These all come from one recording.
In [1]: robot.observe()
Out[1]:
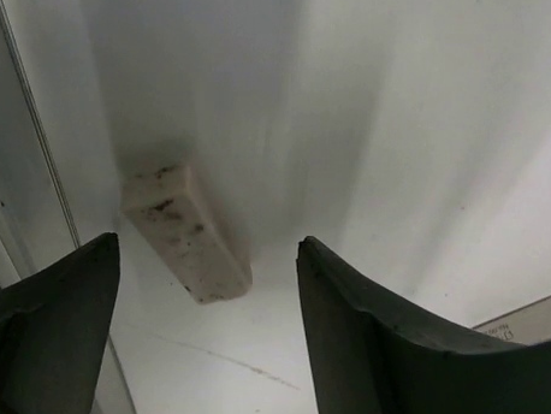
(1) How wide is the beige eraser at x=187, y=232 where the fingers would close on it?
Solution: 21 mm.
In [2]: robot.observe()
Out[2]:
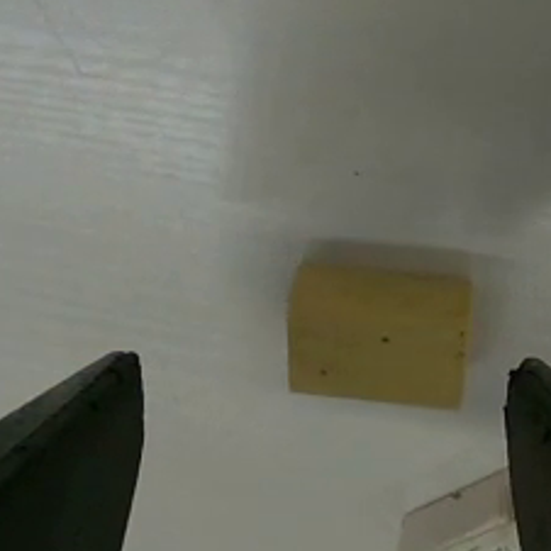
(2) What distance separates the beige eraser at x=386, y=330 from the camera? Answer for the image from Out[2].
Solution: 167 mm.
